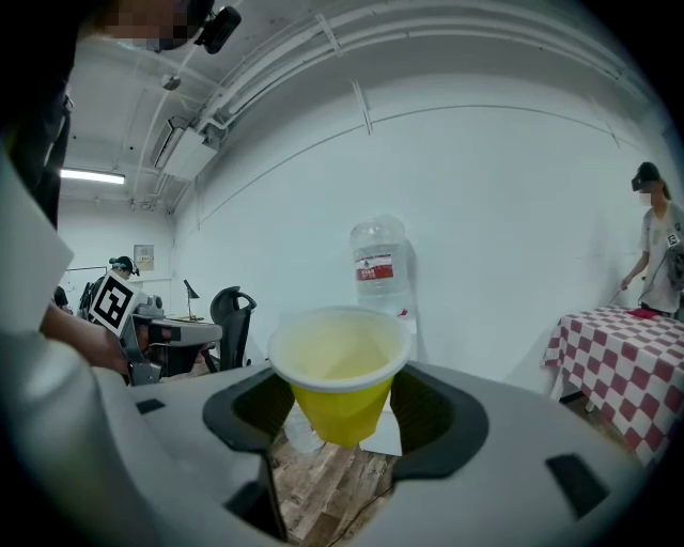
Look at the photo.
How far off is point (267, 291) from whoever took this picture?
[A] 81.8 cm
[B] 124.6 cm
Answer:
[B] 124.6 cm
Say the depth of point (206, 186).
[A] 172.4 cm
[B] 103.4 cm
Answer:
[A] 172.4 cm
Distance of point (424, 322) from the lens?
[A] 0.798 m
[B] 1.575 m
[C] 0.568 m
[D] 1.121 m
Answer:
[A] 0.798 m
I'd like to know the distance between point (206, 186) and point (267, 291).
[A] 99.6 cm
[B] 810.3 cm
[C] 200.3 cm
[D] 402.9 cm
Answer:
[C] 200.3 cm
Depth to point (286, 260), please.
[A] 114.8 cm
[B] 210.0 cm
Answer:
[A] 114.8 cm
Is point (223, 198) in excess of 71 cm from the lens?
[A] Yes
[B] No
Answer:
[A] Yes
